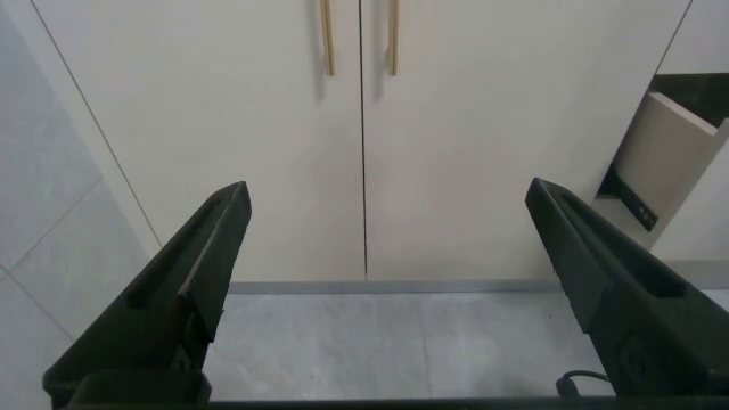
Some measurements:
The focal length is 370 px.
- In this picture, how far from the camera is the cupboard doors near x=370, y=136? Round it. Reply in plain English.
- The cupboard doors near x=370, y=136 lie at roughly 23 in from the camera.
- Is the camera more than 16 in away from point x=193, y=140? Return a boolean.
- True
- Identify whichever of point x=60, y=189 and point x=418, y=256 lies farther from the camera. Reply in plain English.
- Looking at point x=60, y=189 and point x=418, y=256, the one further back is point x=418, y=256.
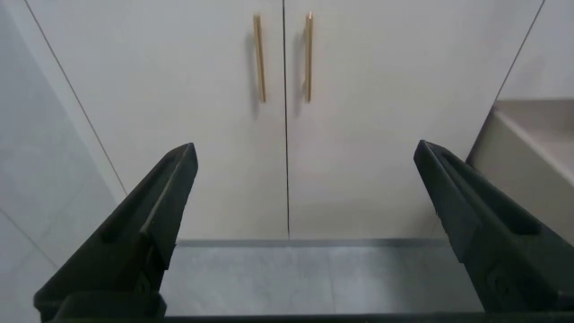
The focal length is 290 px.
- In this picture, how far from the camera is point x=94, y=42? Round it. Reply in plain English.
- Point x=94, y=42 lies at roughly 20 in from the camera.
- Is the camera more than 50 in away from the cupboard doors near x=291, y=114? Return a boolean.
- False
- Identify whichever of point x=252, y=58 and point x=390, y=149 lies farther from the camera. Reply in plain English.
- Looking at point x=252, y=58 and point x=390, y=149, the one further back is point x=390, y=149.
